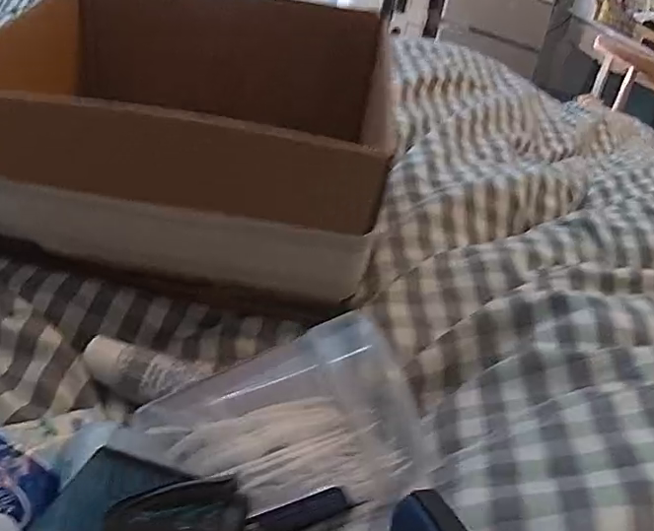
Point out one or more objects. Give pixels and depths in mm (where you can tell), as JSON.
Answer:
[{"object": "clear cotton-swab tub", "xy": [293, 407]}, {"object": "small tube", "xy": [136, 369], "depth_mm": 243}]

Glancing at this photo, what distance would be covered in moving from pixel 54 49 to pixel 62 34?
0.015 meters

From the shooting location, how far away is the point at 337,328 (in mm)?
204

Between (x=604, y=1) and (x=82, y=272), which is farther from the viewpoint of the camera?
(x=604, y=1)

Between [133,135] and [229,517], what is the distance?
0.559 feet

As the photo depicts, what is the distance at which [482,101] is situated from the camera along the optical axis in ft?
1.953

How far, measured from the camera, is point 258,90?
1.387 ft

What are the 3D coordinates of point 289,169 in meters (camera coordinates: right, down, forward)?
(-0.015, -0.040, 0.252)

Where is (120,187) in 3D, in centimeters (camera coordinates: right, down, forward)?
(-9.1, -3.6, 26.0)

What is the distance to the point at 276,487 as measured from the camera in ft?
0.605

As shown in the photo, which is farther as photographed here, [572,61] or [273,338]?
[572,61]

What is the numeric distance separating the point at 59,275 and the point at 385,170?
0.175 m

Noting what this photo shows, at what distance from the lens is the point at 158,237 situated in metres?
0.278

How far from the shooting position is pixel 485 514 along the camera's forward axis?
5.82 inches

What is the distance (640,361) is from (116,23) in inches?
14.96

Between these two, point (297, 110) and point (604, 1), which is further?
point (604, 1)

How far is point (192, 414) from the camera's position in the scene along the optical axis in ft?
0.660

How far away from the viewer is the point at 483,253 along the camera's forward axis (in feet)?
1.113
